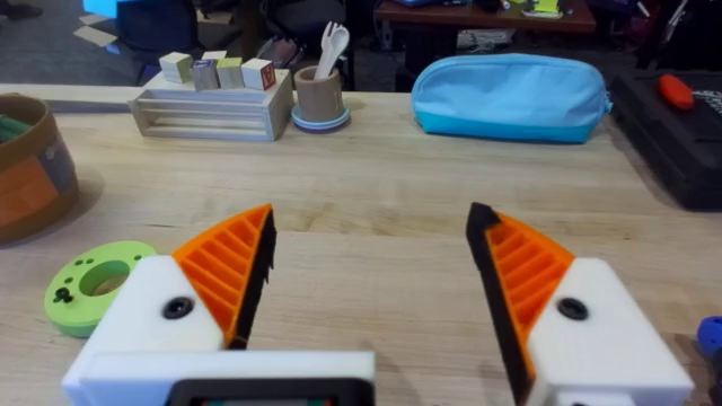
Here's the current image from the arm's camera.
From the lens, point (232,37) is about 2.170m away.
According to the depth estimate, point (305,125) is 0.541m from the camera.
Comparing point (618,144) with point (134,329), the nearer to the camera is point (134,329).
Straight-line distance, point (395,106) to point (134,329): 0.534m.
